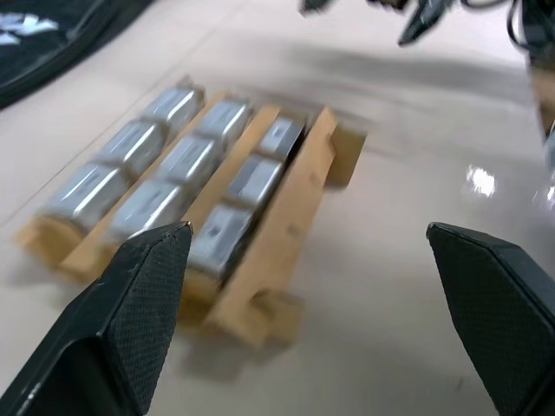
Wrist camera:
> Could you estimate how far the cameras at (187, 161) is from the camera?
A: 13 centimetres B: 33 centimetres C: 21 centimetres D: 9 centimetres
C
> What's the distance to the tray at (286, 226) from the camera position?
A: 40 centimetres B: 20 centimetres
B
> how far is the tray at (286, 226) from the spot at (519, 134) in real life
A: 7 centimetres B: 11 centimetres C: 17 centimetres D: 27 centimetres
D
